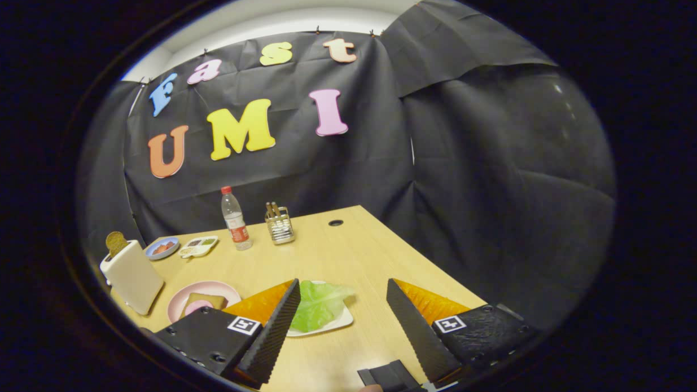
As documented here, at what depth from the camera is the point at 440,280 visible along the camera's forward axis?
272mm

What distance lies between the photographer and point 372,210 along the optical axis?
40.20 inches

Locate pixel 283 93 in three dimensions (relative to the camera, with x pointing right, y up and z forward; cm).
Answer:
(-35.0, 63.4, 77.6)

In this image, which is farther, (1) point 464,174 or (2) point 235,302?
(1) point 464,174

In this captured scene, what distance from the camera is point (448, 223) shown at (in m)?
0.775

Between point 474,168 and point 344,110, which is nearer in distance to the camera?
point 474,168

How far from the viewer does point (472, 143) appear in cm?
55.6

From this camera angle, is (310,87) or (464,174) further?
(310,87)

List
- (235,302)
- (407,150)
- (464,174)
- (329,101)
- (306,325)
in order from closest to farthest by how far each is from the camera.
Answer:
(306,325)
(235,302)
(464,174)
(329,101)
(407,150)

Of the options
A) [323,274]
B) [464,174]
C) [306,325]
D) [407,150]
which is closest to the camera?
[306,325]

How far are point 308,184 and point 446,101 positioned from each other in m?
0.809

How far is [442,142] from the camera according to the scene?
715 millimetres

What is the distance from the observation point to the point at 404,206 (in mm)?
1033

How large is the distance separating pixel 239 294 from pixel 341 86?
3.665ft

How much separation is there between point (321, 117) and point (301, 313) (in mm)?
934

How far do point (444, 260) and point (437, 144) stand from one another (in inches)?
27.06

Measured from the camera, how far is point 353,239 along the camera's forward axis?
51.4 cm

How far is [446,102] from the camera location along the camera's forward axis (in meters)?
0.597

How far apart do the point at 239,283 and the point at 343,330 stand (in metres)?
0.281

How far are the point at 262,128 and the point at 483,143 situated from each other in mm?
991

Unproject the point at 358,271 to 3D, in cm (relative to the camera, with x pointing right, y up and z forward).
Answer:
(2.0, -18.2, 35.5)

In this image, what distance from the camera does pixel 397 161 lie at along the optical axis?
38.09 inches

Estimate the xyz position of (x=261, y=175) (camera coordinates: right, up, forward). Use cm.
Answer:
(-43.5, 12.2, 82.8)
